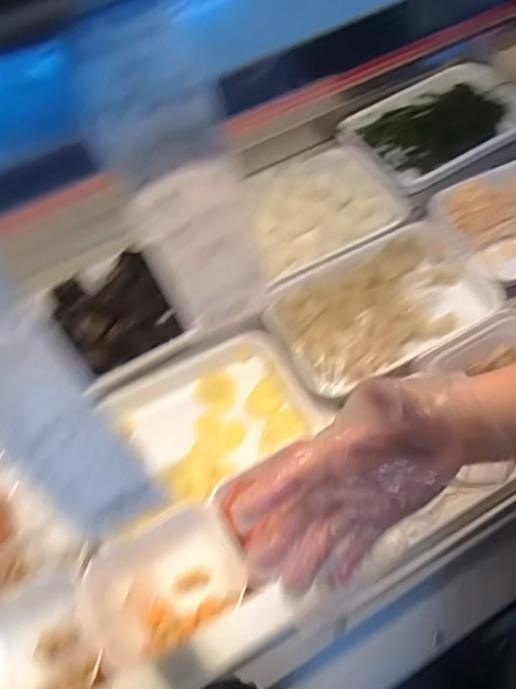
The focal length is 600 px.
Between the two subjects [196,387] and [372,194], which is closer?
[196,387]

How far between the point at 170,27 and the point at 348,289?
0.572 metres

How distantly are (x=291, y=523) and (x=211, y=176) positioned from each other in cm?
21.6

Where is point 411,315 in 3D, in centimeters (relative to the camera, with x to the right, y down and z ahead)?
(21.2, -3.8, 80.5)

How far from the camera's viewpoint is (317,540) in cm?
36.8

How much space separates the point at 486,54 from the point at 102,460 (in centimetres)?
105.0

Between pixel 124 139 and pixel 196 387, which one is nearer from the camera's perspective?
pixel 124 139

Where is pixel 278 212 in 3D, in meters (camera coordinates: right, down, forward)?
(0.035, -0.193, 0.910)

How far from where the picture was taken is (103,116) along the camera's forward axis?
27.4 cm

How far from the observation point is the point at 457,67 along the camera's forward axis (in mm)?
1050

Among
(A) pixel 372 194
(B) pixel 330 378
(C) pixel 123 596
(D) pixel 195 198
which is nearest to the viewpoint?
(D) pixel 195 198

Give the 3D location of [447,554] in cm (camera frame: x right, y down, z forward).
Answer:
(15.6, 17.3, 46.4)

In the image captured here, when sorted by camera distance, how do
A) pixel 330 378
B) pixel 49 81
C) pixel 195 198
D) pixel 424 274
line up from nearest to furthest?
pixel 49 81 < pixel 195 198 < pixel 330 378 < pixel 424 274

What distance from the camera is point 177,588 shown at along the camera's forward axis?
2.136 ft

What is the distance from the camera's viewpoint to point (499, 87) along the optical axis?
1017 mm

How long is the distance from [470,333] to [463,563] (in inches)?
13.18

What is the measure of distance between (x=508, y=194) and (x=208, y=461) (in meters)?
0.594

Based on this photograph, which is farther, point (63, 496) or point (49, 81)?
point (63, 496)

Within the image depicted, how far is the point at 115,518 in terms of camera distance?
341 millimetres

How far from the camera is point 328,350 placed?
771mm

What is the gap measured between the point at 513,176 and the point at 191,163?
752 mm

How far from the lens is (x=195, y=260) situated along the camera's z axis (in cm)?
33.5

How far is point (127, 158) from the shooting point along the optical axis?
0.287 metres
